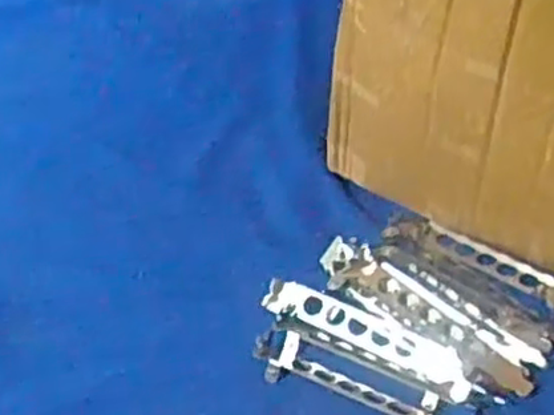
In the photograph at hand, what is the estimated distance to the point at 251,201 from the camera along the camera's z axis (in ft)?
1.892

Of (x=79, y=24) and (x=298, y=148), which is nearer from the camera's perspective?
(x=298, y=148)

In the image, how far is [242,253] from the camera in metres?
0.543

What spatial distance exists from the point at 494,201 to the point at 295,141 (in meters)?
0.162

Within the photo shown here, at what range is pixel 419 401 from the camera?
46.2cm

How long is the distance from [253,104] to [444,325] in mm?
263

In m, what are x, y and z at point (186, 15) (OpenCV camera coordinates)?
(-0.079, -0.166, 0.756)

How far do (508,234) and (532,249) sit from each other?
0.66 inches

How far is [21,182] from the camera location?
614 millimetres

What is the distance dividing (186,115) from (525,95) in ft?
0.981

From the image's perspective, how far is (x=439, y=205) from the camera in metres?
0.551

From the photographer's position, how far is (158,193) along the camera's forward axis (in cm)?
59.7

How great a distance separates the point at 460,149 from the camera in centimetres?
50.9

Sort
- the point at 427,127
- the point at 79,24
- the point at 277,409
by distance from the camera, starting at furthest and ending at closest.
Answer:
1. the point at 79,24
2. the point at 427,127
3. the point at 277,409

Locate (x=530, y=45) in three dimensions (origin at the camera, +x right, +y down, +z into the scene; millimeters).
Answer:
(126, -80, 443)

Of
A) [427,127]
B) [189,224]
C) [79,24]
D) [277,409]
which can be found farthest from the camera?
[79,24]

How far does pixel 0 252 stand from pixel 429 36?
0.299m

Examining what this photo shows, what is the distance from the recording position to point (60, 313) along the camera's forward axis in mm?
517

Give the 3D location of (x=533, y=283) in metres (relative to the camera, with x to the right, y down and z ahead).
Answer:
(0.153, 0.046, 0.516)

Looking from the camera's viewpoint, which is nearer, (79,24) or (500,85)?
(500,85)

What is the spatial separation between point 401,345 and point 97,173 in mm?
266

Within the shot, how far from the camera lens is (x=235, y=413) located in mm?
464

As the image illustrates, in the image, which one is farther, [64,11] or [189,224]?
[64,11]
